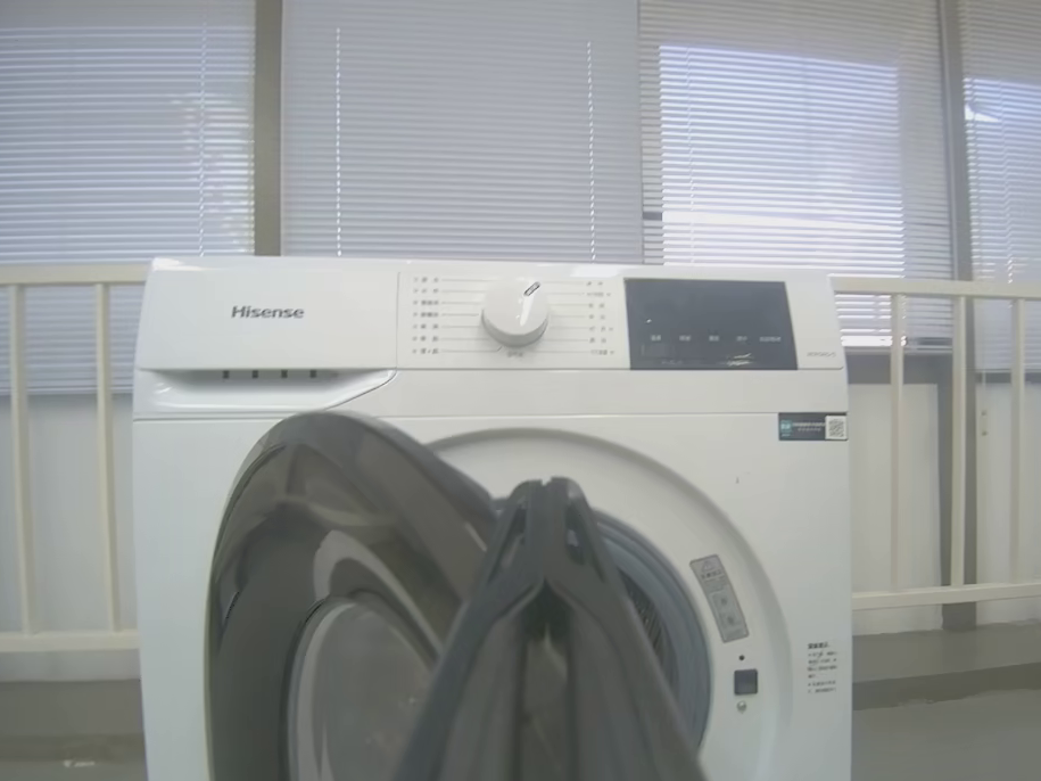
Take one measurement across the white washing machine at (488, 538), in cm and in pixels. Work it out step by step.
Actual span ≈ 55.5 cm
Edges: (135, 538), (849, 538)
Span in pixels = 849 − 135 = 714 px
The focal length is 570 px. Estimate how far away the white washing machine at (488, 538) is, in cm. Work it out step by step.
Depth = focal length × actual span / span in pixels = 570 × 55.5 / 714 = 44.3 cm
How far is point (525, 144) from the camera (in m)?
1.250
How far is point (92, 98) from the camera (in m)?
1.156
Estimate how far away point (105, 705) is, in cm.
109.1
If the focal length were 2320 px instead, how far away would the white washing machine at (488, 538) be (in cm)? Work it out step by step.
Depth = focal length × actual span / span in pixels = 2320 × 55.5 / 714 = 180.3 cm
